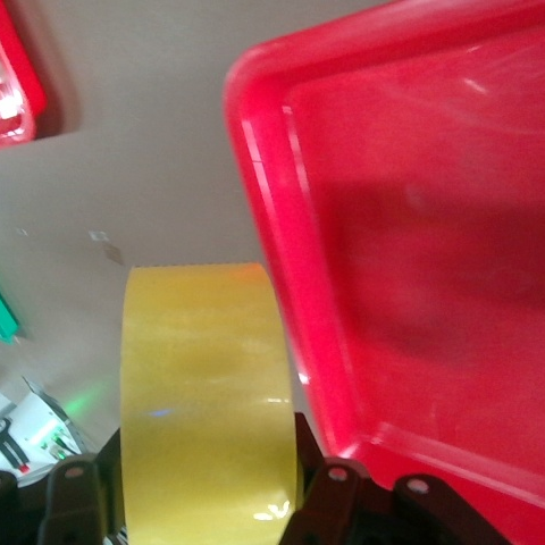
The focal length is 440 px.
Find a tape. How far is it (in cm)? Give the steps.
Location: (208, 428)
Edge pixels: (122, 404), (291, 404)
Apparent size = 291 - 122 = 169 px
Physical size ≈ 5.0 cm
Distance = focal length · physical size / apparent size = 440 · 5.0 / 169 = 13.0 cm
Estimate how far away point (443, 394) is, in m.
0.290
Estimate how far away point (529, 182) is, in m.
0.193
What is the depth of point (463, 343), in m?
0.259
